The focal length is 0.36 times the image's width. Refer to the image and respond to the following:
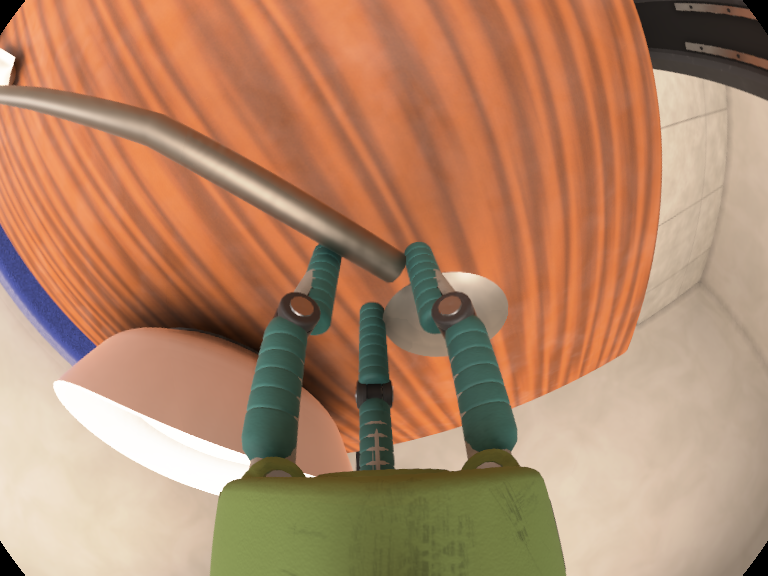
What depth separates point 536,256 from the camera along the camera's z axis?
0.244 meters

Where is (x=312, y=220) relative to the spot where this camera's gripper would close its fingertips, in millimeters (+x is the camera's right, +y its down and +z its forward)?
(-23, -27, -24)

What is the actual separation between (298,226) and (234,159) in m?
0.039

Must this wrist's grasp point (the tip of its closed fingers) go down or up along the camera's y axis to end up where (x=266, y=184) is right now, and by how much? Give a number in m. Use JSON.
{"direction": "up", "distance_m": 0.040}

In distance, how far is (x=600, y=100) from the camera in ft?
0.474

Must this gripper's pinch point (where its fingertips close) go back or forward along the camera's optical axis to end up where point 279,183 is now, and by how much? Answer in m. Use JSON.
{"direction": "back", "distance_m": 0.031}

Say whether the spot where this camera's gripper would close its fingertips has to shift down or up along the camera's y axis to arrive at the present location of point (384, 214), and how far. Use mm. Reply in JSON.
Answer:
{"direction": "up", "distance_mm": 58}

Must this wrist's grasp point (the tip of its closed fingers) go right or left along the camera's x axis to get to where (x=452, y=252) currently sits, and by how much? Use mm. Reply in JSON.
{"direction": "right", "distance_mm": 66}

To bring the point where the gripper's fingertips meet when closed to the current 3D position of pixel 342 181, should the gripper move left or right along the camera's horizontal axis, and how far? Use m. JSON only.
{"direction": "left", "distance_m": 0.026}

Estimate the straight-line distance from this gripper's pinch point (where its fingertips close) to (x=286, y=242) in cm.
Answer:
12.7

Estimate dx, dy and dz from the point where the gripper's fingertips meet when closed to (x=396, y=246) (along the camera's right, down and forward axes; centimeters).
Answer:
(1.6, -3.5, 10.2)

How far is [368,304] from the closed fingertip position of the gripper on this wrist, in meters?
0.020

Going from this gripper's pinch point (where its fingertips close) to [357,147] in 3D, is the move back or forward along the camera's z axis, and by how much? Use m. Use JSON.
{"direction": "forward", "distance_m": 0.048}

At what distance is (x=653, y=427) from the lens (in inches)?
41.72

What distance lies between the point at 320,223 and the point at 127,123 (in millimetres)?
103

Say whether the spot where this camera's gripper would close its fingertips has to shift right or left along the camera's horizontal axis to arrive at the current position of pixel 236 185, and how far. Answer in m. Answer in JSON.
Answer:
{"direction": "left", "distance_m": 0.053}

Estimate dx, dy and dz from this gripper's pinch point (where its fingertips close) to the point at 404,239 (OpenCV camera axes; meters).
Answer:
(0.022, -0.041, 0.098)

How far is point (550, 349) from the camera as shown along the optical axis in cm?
34.8

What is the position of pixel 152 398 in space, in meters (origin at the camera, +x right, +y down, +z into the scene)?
(-0.168, 0.080, 0.140)
